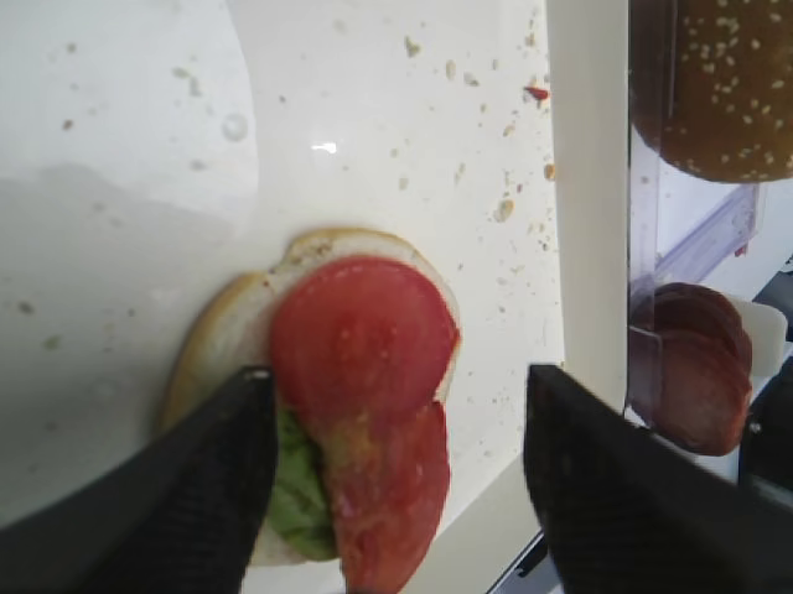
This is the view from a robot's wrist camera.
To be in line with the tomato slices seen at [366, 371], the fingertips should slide eight millimetres to the left.
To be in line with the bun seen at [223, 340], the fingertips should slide thirty-nine millimetres to the left.
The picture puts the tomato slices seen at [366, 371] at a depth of one hundred forty-four millimetres.
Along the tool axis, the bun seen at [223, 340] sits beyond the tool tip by sixteen millimetres.
